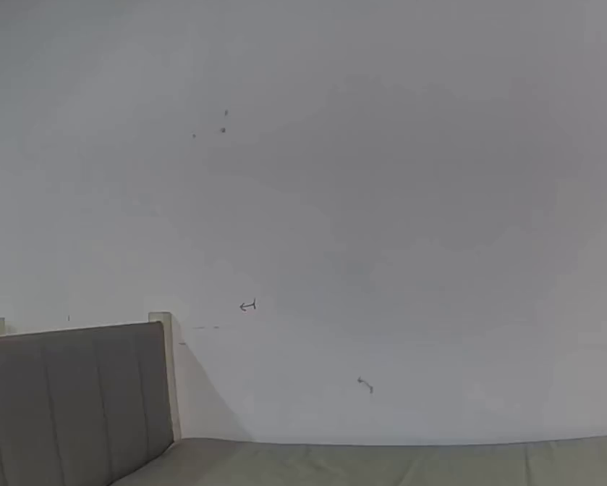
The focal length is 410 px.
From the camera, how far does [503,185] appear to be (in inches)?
41.18

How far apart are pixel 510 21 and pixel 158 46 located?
1224 mm

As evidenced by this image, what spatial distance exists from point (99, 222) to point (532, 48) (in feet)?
5.03

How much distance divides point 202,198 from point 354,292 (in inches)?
22.00

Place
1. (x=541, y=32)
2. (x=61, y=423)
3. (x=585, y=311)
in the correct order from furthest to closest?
(x=541, y=32) > (x=585, y=311) > (x=61, y=423)

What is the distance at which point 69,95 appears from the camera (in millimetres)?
1523

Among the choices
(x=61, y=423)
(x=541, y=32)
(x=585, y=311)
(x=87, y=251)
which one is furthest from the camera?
(x=87, y=251)

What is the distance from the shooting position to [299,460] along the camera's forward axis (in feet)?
3.05

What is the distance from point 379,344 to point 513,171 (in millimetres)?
616

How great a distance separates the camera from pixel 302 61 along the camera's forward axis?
126.0 cm

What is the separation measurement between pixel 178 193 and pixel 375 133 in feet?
2.08

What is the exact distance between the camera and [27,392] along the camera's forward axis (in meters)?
0.65

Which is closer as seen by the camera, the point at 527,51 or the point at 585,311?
the point at 585,311

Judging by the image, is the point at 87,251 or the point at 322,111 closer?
the point at 322,111

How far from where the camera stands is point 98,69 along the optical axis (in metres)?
1.50

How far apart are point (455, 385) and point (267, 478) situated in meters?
0.55

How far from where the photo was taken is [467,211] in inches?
41.85

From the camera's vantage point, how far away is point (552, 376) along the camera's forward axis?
935 millimetres

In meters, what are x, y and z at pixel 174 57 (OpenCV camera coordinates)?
(-0.480, -0.684, 1.398)

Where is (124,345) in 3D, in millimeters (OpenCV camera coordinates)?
(-468, 243, 983)

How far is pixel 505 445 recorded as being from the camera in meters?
0.90

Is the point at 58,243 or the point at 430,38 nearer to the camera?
the point at 430,38

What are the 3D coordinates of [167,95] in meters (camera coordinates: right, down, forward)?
(-0.484, -0.525, 1.376)
